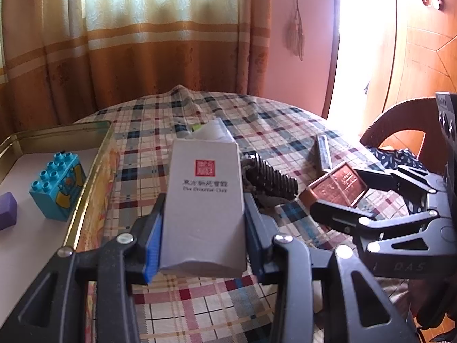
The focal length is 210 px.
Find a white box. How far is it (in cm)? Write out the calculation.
Pixel: (203, 223)
Endpoints: (164, 207), (243, 209)
Size in pixels = sqrt((243 - 164)**2 + (209 - 207)**2) = 79 px
True size ~ 3.9 cm
Depth = focal length * true size / size in pixels = 210 * 3.9 / 79 = 10.4 cm
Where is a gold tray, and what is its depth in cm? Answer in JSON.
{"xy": [86, 223], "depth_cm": 13.3}
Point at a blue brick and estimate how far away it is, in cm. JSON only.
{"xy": [56, 191], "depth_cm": 15.3}
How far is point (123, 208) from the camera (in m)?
0.202
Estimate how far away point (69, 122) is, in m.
0.661
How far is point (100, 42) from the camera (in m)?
0.547
